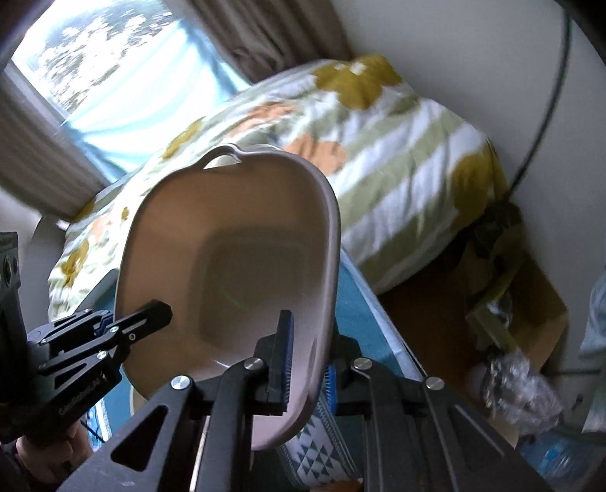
(1) Does the camera see point (430, 154) from a shorter distance than point (134, 233)?
Solution: No
(2) camera to point (497, 285) distance pls
Tell me briefly.
Solution: Close to 0.511 meters.
(3) What's the camera's distance to point (349, 196)? Tell me briefly.
Solution: Around 0.433 meters.
(4) For this photo, is point (224, 93) or point (424, 318) closer to the camera? Tell me briefly.
Solution: Point (424, 318), I think.
